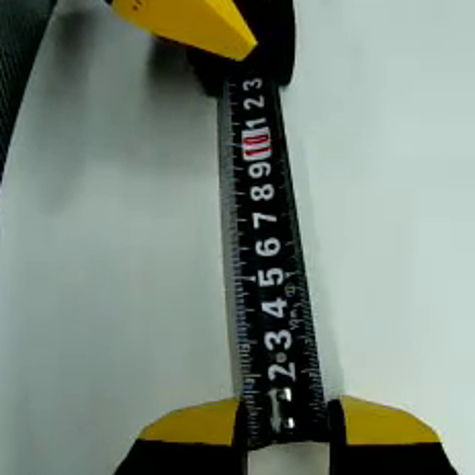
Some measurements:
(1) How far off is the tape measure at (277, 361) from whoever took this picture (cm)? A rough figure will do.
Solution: Roughly 11 centimetres from the viewpoint.
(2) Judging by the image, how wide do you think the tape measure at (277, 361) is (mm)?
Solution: Close to 22 millimetres.
